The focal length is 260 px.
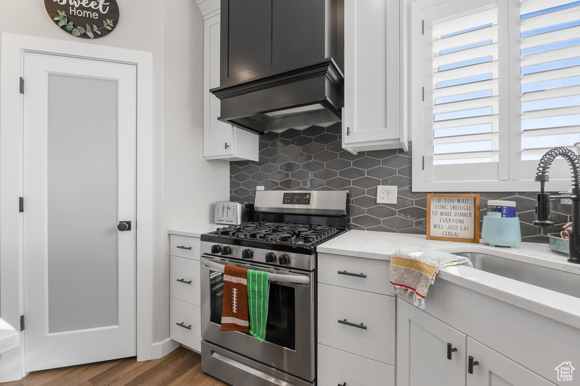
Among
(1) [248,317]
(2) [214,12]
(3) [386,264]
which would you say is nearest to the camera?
(3) [386,264]

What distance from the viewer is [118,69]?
6.20ft

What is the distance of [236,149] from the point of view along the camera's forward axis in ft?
7.14

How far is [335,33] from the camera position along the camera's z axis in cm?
176

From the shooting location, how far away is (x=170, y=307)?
2.02 metres

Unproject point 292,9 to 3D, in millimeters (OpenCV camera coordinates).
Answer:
(17, -1188, 1709)

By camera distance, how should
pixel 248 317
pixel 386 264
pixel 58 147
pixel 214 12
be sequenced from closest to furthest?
pixel 386 264, pixel 248 317, pixel 58 147, pixel 214 12

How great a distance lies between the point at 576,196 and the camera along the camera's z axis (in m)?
1.09

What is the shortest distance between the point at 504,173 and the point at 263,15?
1828 millimetres

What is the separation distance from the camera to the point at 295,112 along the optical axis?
2.04 meters

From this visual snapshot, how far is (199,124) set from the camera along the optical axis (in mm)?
2316

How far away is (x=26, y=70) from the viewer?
1725 millimetres

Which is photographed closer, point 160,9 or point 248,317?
point 248,317

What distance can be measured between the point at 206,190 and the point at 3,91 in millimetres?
1415

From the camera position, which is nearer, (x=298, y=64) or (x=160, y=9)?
(x=298, y=64)

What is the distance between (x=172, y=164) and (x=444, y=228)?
194 cm

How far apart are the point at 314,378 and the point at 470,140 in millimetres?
1621

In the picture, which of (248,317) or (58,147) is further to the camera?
(58,147)

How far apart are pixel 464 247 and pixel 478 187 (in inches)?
17.3

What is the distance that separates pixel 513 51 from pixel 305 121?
1315mm

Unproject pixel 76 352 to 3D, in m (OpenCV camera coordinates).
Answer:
(-1.49, 1.11, 1.83)

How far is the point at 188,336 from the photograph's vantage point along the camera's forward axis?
1908mm

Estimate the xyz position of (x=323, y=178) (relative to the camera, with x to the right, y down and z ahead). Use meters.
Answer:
(0.27, -0.12, 2.14)
